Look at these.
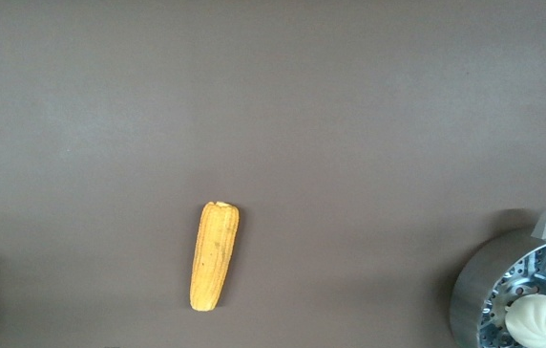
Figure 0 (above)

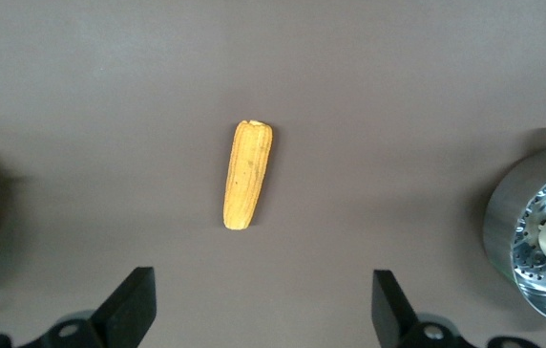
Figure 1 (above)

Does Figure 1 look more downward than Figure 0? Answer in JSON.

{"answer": "yes"}

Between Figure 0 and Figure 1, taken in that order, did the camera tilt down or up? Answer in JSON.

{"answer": "down"}

